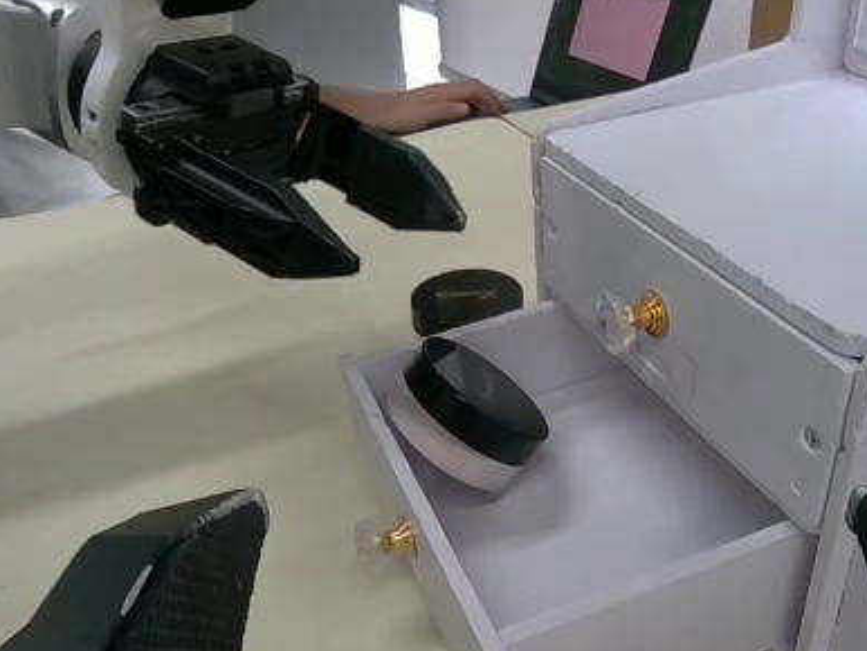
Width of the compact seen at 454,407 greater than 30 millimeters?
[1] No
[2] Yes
2
